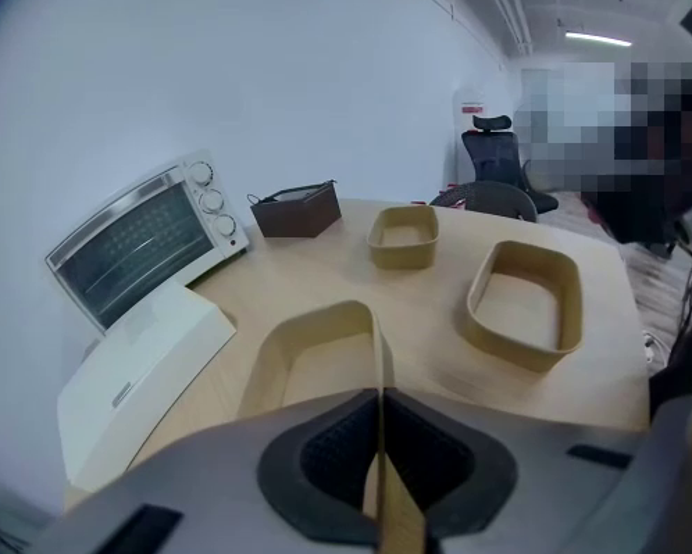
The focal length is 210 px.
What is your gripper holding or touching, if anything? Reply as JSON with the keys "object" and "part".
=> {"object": "tan open container", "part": "side wall"}
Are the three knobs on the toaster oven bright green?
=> No, the knobs are white.
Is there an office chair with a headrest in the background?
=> Yes, a black one.
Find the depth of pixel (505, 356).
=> roughly 6.2 inches
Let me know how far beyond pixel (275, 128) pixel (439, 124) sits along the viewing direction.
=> roughly 26.9 inches
